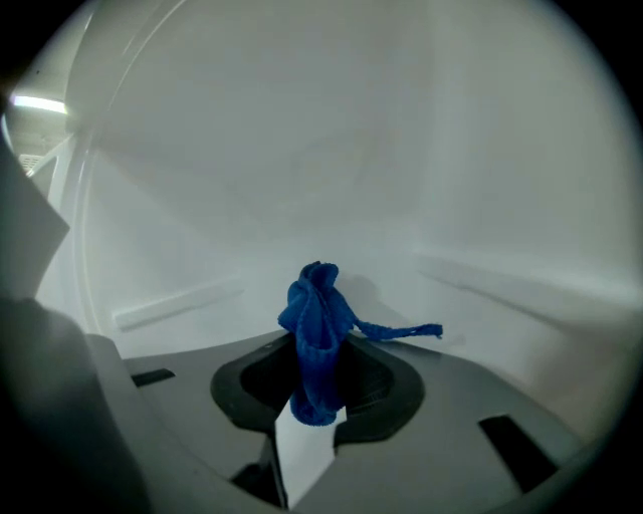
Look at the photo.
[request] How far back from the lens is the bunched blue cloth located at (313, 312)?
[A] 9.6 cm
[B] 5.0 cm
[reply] A
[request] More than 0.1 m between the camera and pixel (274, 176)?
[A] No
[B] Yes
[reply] B
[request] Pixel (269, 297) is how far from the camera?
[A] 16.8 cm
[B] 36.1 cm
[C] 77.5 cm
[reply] A
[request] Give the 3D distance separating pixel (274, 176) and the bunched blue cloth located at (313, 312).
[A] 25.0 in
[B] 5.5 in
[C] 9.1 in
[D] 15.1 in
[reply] B
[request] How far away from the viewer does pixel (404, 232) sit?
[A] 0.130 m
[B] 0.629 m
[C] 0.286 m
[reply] A
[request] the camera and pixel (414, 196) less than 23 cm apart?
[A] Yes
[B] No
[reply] A
